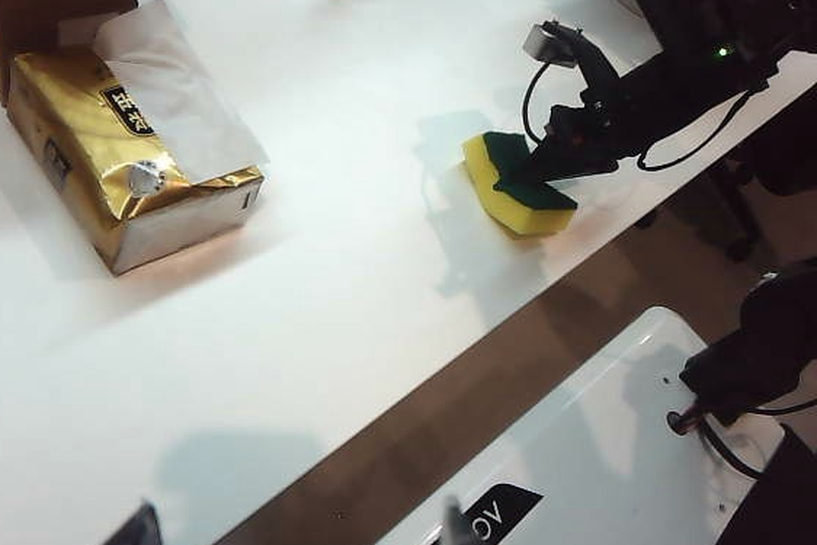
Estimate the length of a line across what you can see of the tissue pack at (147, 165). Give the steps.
Physical size: about 14.3 cm
Edge pixels: (69, 48), (198, 241)
Size in pixels = sqrt((198 - 69)^2 + (241 - 48)^2) = 232 px
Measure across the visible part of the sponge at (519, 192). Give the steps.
Physical size: about 10.7 cm
Edge pixels: (475, 137), (552, 232)
Size in pixels = sqrt((552 - 475)^2 + (232 - 137)^2) = 122 px
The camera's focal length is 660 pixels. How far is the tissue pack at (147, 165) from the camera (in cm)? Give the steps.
Distance = focal length * physical size / size in pixels = 660 * 14.3 / 232 = 40.7 cm
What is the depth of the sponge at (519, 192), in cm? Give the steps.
Distance = focal length * physical size / size in pixels = 660 * 10.7 / 122 = 57.9 cm
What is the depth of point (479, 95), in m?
0.663
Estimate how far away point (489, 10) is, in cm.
75.5
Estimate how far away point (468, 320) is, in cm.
50.7
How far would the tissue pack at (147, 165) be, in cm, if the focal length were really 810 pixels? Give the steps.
Distance = focal length * physical size / size in pixels = 810 * 14.3 / 232 = 49.9 cm
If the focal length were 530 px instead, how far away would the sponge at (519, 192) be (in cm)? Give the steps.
Distance = focal length * physical size / size in pixels = 530 * 10.7 / 122 = 46.5 cm
